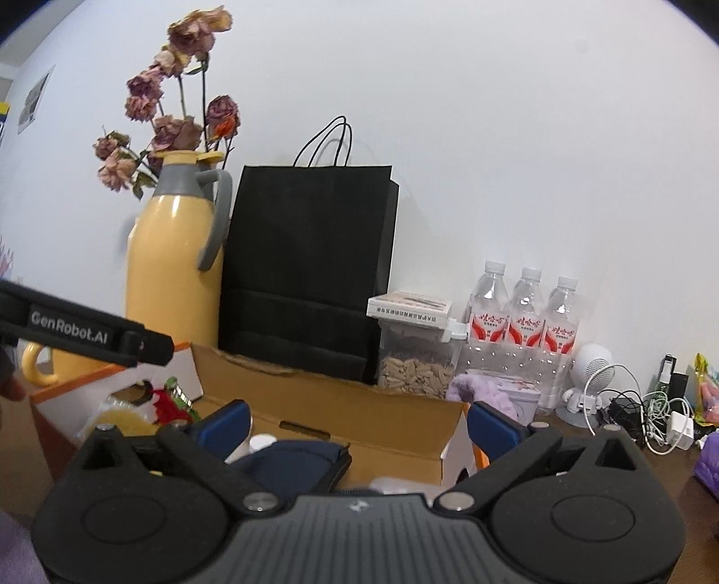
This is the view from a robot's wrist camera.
With point <210, 473> as zero, what's the depth of point <212, 193>?
(1) 331 mm
(2) 103 mm
(3) 152 mm
(4) 224 mm
1

Please estimate how far point <614, 263> lies from point <210, 473>.
(1) 626 mm
(2) 1111 mm
(3) 353 mm
(4) 199 mm
1

Depth order question: does point <177, 90> come after point <483, 173> going away from the camera?
(1) Yes
(2) No
1

What is the depth value of point <303, 314>?
(1) 333 mm
(2) 469 mm
2

How far is it from point <177, 90> over to point <483, 173>?
(1) 416 mm
(2) 738 mm
2

Compute the depth of point <614, 263> in camera coordinates.
(1) 83 mm
(2) 256 mm
(3) 450 mm
(4) 146 mm
3

Looking at this photo, what's the depth of point <370, 364>?
(1) 460 mm
(2) 849 mm
1

